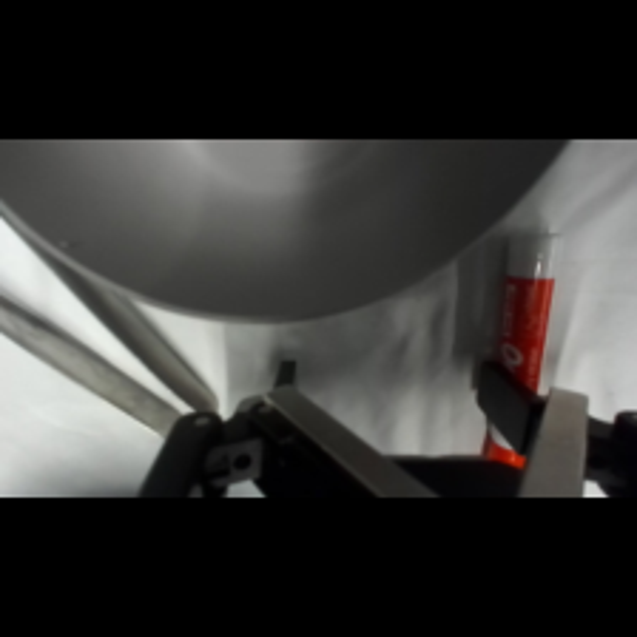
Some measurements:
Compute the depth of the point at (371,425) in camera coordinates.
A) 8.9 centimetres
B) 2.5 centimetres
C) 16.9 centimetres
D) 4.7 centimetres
C) 16.9 centimetres
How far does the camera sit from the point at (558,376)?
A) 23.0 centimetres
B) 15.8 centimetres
B) 15.8 centimetres
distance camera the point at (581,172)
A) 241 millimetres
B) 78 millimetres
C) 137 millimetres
C) 137 millimetres
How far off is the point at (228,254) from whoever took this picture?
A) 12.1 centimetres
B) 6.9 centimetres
A) 12.1 centimetres
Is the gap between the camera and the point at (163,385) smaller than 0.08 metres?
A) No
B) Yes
A) No
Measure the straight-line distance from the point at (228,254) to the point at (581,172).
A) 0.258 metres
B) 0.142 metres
B) 0.142 metres
